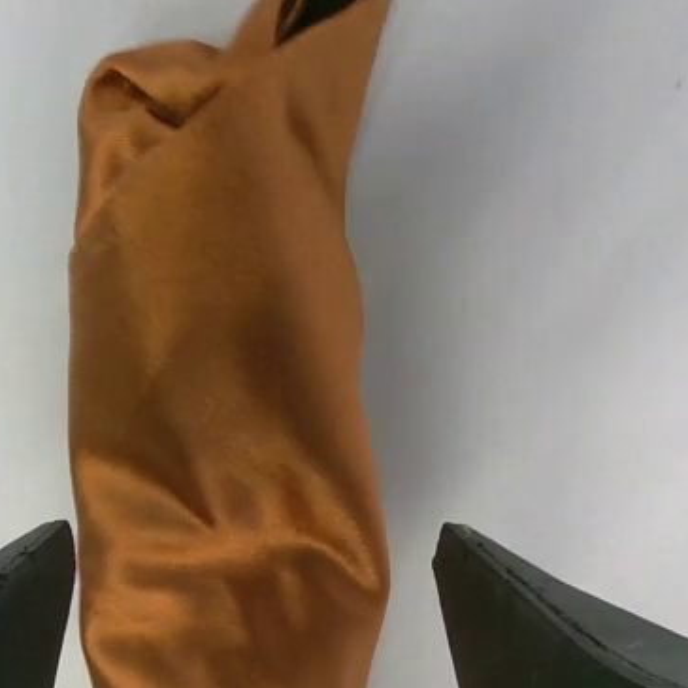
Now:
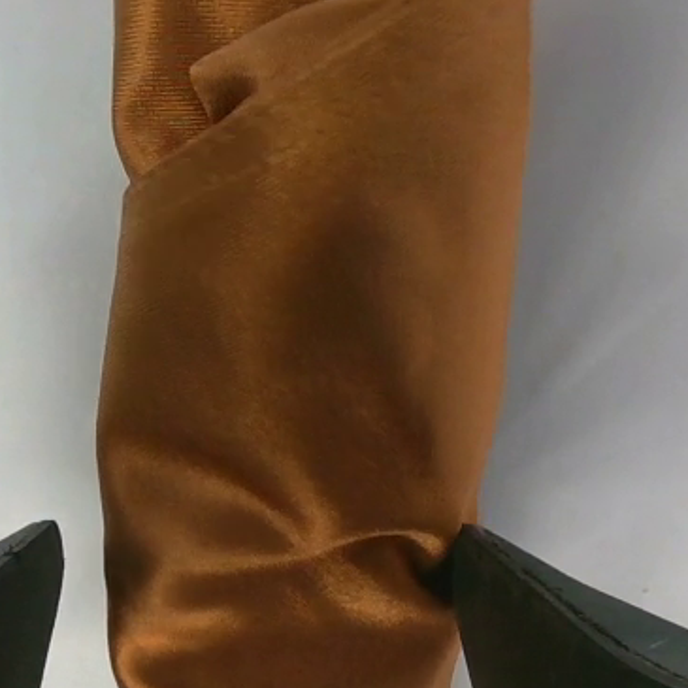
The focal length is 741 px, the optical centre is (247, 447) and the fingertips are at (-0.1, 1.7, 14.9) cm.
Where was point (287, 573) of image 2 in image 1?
[223, 577]
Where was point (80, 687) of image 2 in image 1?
out of view
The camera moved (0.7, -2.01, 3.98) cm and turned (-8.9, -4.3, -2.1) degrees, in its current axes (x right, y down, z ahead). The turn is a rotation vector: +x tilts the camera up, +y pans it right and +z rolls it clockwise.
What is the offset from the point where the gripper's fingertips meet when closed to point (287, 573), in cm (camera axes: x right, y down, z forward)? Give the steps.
Match in image 1: (223, 577)
Lens distortion: small
Corrected for the turn = (223, 577) rotated by (8.9, 4.3, 2.1) degrees = (276, 461)
Disparity in y = 461 - 573 = -112 px
Pixels from centre = 461 - 447 = 14 px
Depth = (focal length × move down - pixels from centre × move ahead) / disparity = (741 × (-2.01) - 14 × 3.98) / (-112) = (-1489.41 - 55.72) / (-112) = -1545.13 / (-112) = 13.8 cm
Right of the camera = (x - centre x) × depth / focal length = (287 - 247) × 13.8 / 741 = 0.7 cm
Down from the camera = (y - centre y) × depth / focal length = (573 - 447) × 13.8 / 741 = 2.3 cm
From the fingertips = (right, down, depth) - fingertips = (0.7, 2.3, 13.8) - (-0.1, 1.7, 14.9) = (0.8, 0.6, -1.1) cm
Would closing now pinch that exact spot? yes
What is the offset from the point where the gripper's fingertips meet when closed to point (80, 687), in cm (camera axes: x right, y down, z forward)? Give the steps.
Match in image 1: out of view, so can't triangulate
Depth by eye ≈ 20.0 cm
Right of the camera = (x - centre x) × depth / focal length = (80 - 247) × 20.0 / 741 = -4.5 cm
Down from the camera = (y - centre y) × depth / focal length = (687 - 447) × 20.0 / 741 = 6.5 cm
From the fingertips = (right, down, depth) - fingertips = (-4.5, 6.5, 20.0) - (-0.1, 1.7, 14.9) = (-4.4, 4.8, 5.1) cm
Would closing now pinch that exact spot? no
